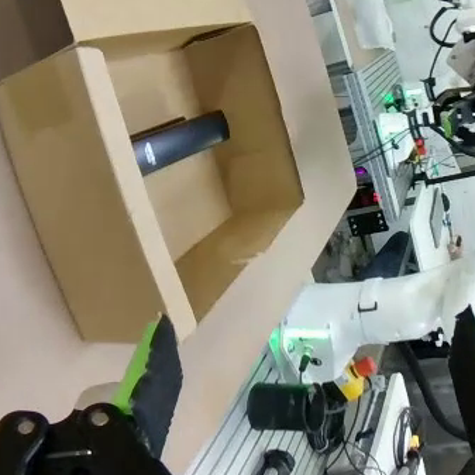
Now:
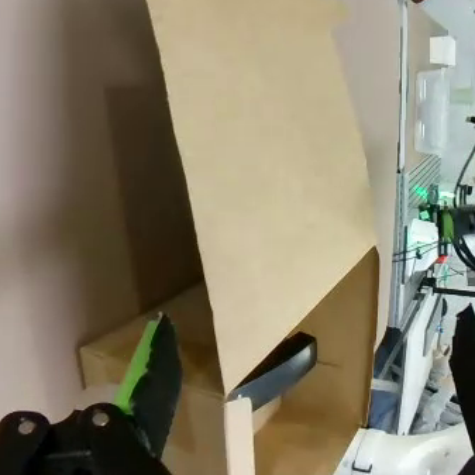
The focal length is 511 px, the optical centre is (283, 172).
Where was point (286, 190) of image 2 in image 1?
out of view
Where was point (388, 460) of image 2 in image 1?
[392, 299]
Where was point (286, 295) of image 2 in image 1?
[139, 0]
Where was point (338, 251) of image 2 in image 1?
[200, 0]
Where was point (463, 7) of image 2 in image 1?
out of view
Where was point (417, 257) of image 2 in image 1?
[394, 147]
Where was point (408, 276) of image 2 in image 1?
[391, 169]
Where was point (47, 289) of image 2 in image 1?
out of view
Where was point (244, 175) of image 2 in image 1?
out of view
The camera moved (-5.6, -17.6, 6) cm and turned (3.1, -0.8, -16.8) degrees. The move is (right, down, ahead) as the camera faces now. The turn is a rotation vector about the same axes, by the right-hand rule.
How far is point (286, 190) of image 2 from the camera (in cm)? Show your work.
Match in image 1: out of view, so can't triangulate
Depth by eye ≈ 26.3 cm
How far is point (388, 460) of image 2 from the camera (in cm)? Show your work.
Match in image 1: (392, 299)
Lens distortion: too large to triangulate
Depth by eye ≈ 73.4 cm
